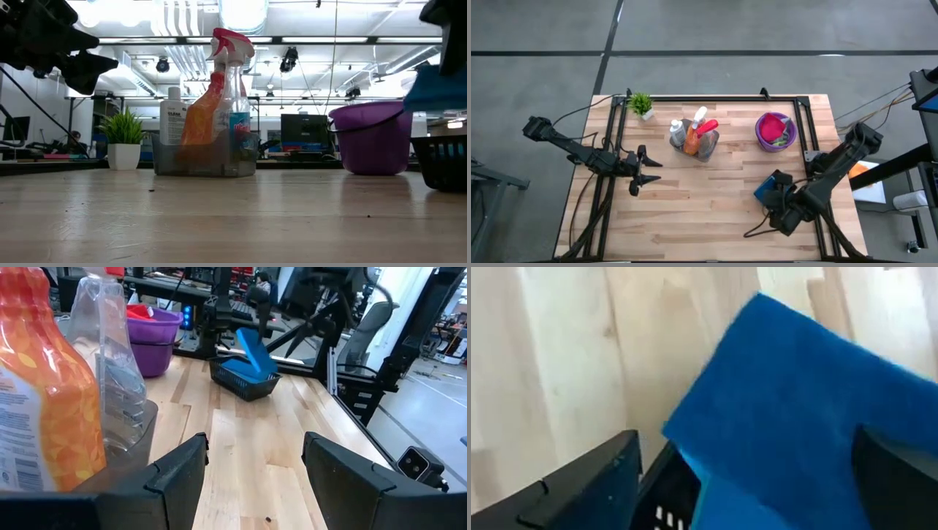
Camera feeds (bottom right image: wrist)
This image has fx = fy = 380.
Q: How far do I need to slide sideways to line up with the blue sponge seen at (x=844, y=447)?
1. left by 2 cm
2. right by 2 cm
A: 2. right by 2 cm
